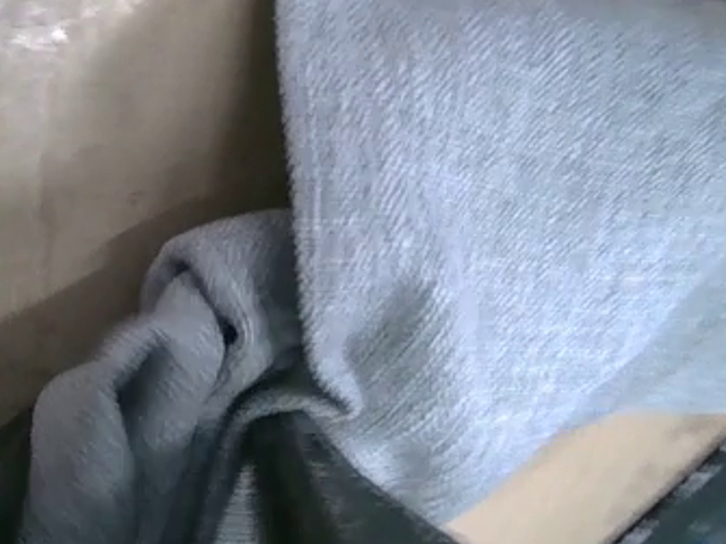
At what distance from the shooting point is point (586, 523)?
0.351 meters

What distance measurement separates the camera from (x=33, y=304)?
13.3cm

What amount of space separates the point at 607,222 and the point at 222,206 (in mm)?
63

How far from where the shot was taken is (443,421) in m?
0.142

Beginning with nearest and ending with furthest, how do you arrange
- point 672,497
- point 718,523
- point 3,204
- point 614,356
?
point 3,204
point 614,356
point 672,497
point 718,523

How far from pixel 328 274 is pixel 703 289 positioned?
0.301 feet

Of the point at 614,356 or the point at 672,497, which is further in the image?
the point at 672,497

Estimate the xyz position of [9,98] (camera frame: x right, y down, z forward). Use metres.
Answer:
(-0.046, -0.022, 0.115)

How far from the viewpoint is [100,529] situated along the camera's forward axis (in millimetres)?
117

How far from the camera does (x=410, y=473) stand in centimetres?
14.6

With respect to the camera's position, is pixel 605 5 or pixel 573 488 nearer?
pixel 605 5

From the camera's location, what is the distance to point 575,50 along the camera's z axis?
5.84 inches

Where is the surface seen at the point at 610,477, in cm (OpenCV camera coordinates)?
(8.5, 7.2, 34.5)

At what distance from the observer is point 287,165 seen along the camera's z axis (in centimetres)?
15.7

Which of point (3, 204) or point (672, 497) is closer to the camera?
point (3, 204)

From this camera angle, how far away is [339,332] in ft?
0.431

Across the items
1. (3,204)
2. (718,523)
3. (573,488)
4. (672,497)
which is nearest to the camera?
(3,204)

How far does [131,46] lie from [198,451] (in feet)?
0.188

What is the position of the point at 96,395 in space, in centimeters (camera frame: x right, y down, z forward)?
(-3.5, 1.6, 11.9)

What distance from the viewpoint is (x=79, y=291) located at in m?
0.138

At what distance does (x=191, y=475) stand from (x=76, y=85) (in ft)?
0.185

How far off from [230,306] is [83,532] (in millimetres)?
36
